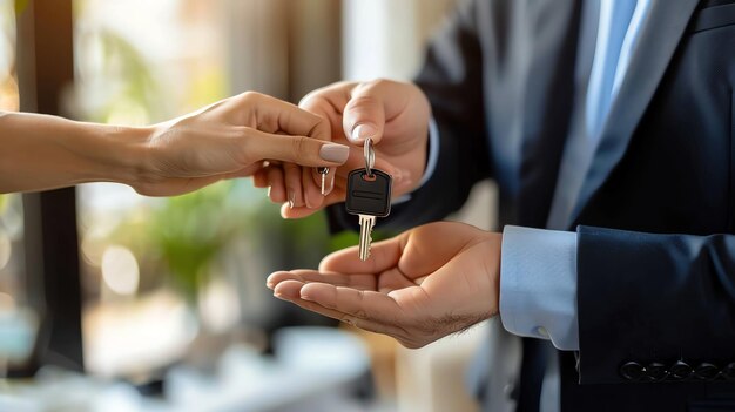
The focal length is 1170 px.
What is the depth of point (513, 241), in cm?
86.0
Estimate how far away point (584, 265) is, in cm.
82.6
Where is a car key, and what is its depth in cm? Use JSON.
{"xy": [368, 197], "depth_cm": 85.9}
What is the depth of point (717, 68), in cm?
88.9
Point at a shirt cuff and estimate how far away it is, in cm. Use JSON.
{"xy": [539, 285], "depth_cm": 84.5}
